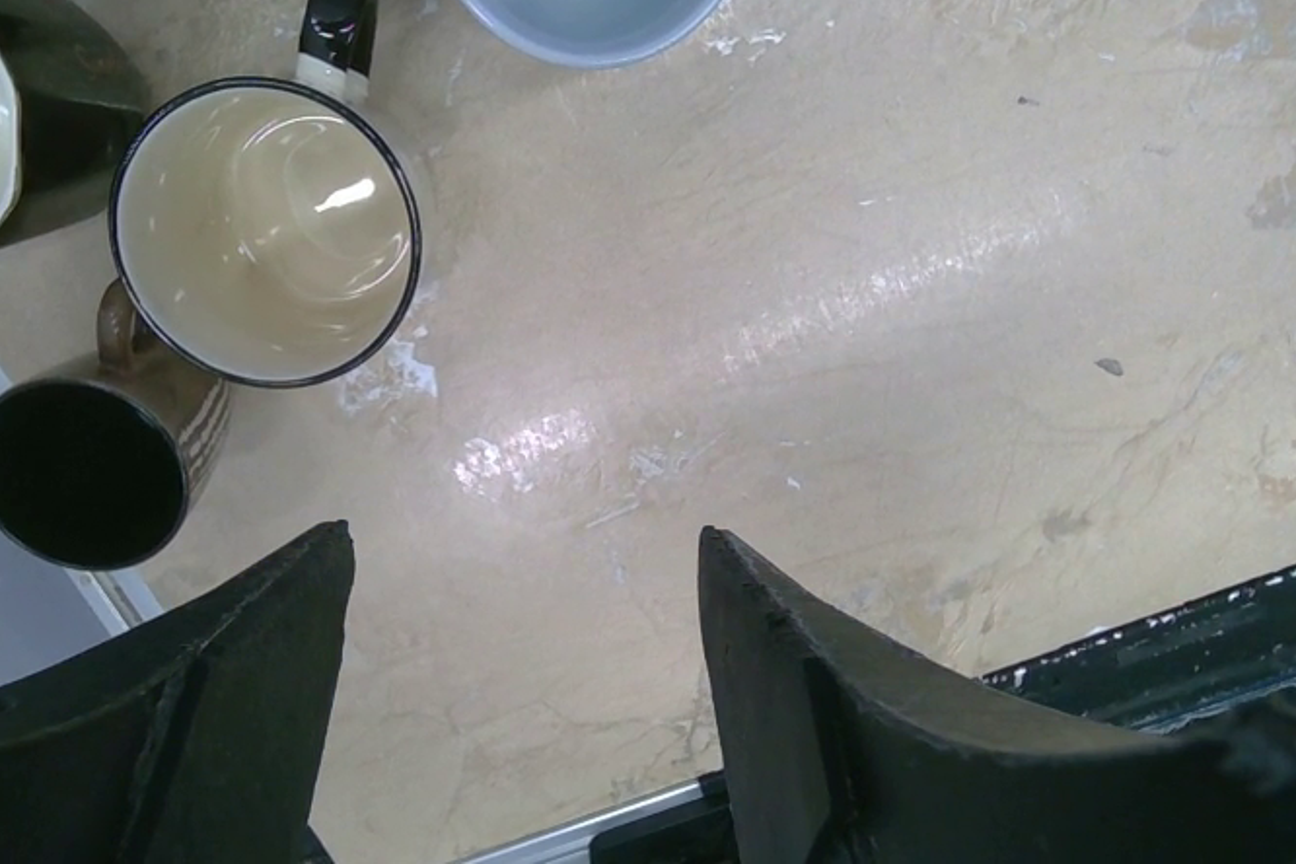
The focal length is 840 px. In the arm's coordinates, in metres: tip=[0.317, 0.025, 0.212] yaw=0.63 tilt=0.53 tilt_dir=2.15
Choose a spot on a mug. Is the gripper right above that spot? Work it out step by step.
Mug: pixel (100, 436)
Where the gripper would land: (529, 311)
Error right in the image ≈ -0.140 m
Error up in the image ≈ -0.025 m
Image right, in the arm's axes = (cos(yaw), sin(yaw)) = (cos(0.63), sin(0.63)) = (0.808, 0.589)
Image up, in the arm's axes = (-sin(yaw), cos(yaw)) = (-0.589, 0.808)
Move = error right × image right + error up × image up = -0.140 × (0.808, 0.589) + (-0.025) × (-0.589, 0.808) = (-0.098, -0.103) m
Goal = tip + move = (0.317, 0.025) + (-0.098, -0.103) = (0.219, -0.078) m
Length of the move = √((-0.098)² + (-0.103)²) = 0.142 m
Lined up (within 0.02 m)? 0.142 ≥ 0.02, so no
